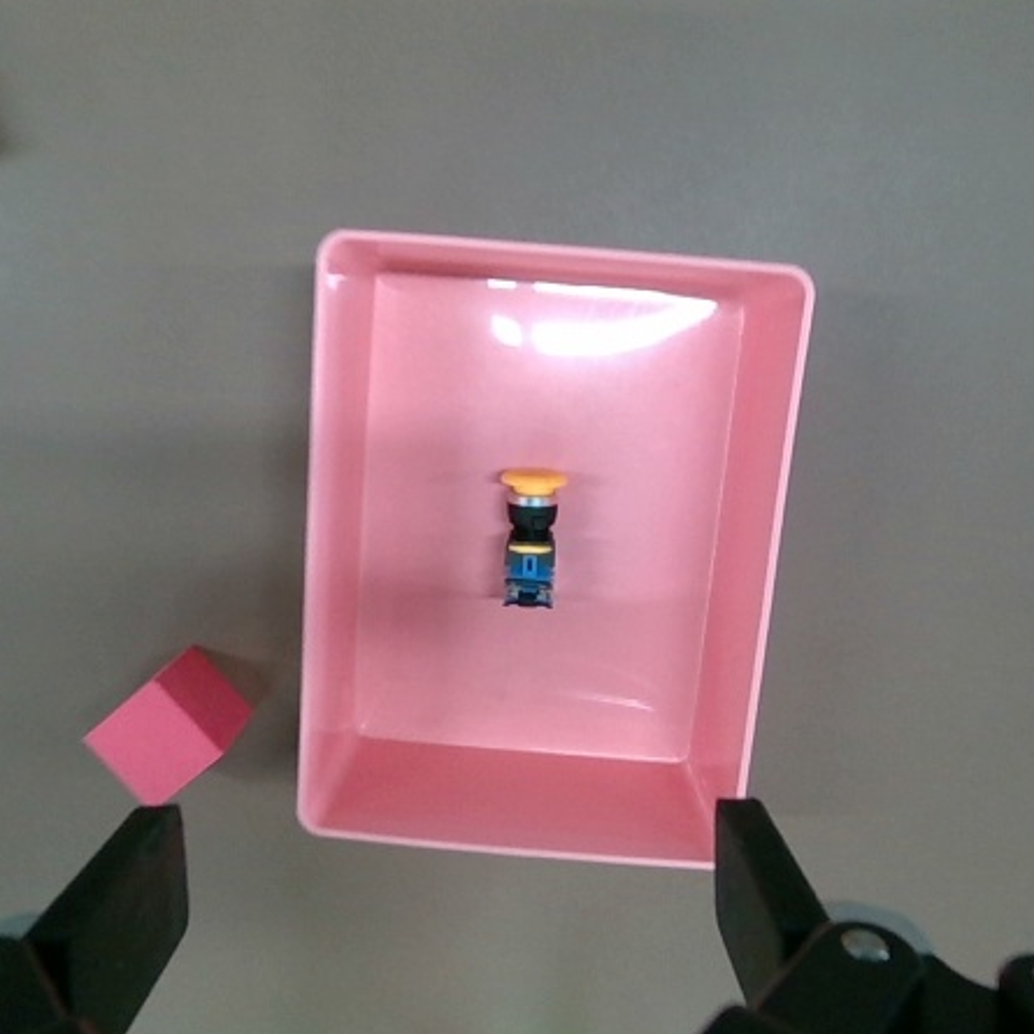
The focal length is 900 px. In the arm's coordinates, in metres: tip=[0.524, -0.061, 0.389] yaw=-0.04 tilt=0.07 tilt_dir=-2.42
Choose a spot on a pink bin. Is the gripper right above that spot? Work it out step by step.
Pink bin: at (579, 728)
Going straight down, the gripper lands at: (517, 489)
Offset right in the picture ≈ 0.037 m
Offset up in the picture ≈ -0.164 m
Picture right, in the arm's axes = (cos(yaw), sin(yaw)) = (cos(-0.04), sin(-0.04)) = (0.999, -0.040)
Picture up, in the arm's axes = (-sin(yaw), cos(yaw)) = (0.040, 0.999)
Move = offset right × picture right + offset up × picture up = 0.037 × (0.999, -0.040) + (-0.164) × (0.040, 0.999) = (0.030, -0.165) m
Goal = tip + move = (0.524, -0.061) + (0.030, -0.165) = (0.554, -0.226) m
Length of the move = √(0.030² + (-0.165)²) = 0.168 m
Lined up (within 0.02 m)? 0.168 ≥ 0.02, so no
